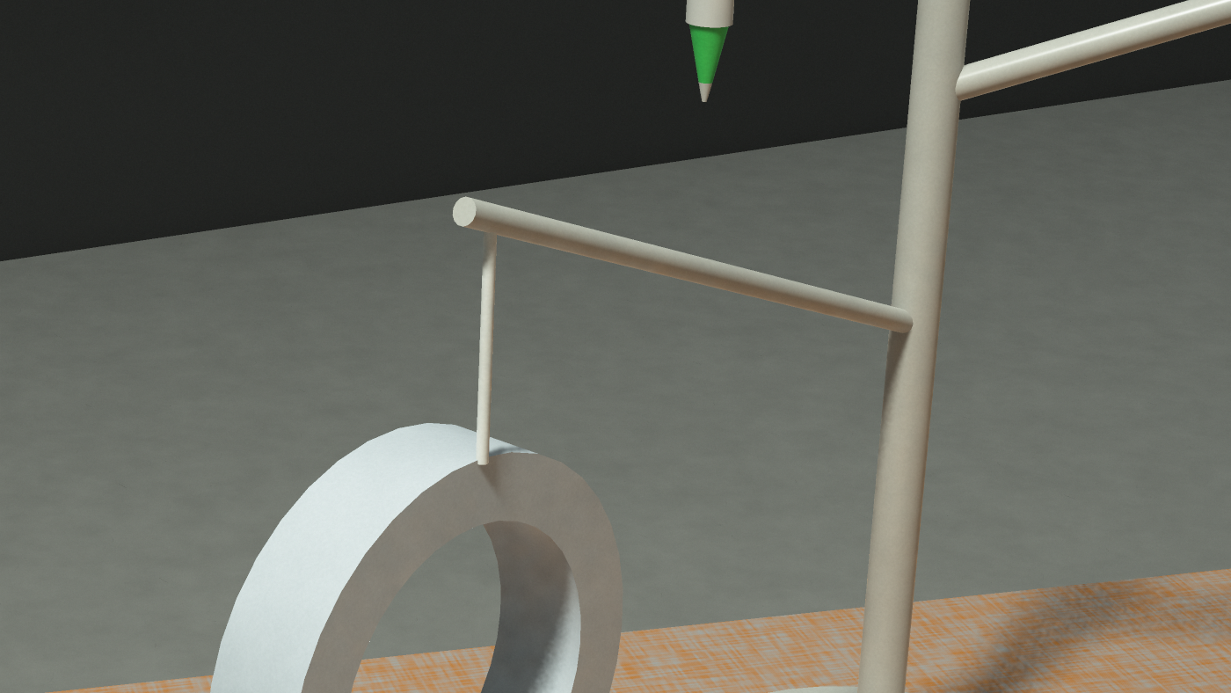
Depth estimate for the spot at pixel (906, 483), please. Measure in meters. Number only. 0.68
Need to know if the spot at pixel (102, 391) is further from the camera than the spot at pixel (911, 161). Yes.
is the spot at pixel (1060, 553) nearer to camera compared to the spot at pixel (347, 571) No.
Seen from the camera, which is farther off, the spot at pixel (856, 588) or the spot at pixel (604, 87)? spot at pixel (604, 87)
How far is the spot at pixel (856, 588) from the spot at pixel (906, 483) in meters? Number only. 2.12
